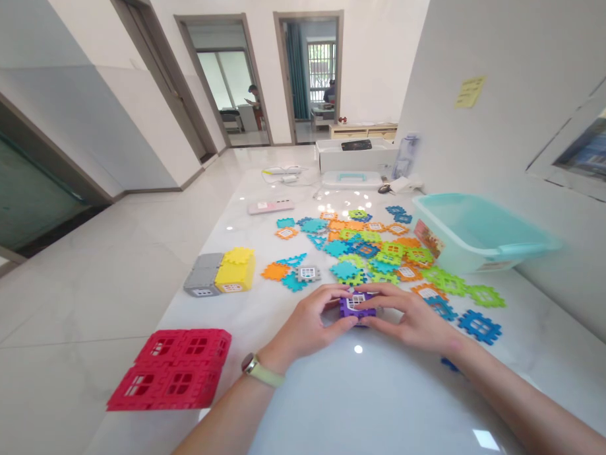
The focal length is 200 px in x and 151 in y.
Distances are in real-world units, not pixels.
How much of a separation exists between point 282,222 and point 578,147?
629 millimetres

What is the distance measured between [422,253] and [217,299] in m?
0.457

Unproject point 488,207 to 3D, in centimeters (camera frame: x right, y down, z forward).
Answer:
(42.4, -6.1, 43.0)

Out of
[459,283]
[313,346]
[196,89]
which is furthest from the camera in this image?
[196,89]

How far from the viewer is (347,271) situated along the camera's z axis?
428 millimetres

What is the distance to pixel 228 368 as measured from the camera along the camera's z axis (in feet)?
1.036

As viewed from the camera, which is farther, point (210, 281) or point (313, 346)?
point (210, 281)

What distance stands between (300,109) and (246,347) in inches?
291.77

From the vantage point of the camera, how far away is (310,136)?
19.304 feet

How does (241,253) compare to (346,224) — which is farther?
(346,224)

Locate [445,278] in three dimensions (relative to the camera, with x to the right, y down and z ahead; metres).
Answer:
(0.289, 0.136, 0.395)

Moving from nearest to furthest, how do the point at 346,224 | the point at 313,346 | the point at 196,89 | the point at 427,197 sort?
1. the point at 313,346
2. the point at 427,197
3. the point at 346,224
4. the point at 196,89

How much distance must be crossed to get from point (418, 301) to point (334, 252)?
0.241m

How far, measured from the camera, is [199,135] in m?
3.173

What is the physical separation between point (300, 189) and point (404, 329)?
2.191 feet

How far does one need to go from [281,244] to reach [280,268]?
95 millimetres

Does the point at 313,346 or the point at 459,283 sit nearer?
the point at 313,346

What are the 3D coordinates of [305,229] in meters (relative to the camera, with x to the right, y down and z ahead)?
(0.009, 0.007, 0.578)

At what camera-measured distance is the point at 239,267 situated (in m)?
0.417

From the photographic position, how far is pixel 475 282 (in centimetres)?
38.5

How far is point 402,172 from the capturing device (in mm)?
762

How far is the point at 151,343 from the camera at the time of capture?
0.315m

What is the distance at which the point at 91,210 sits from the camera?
257.2 cm
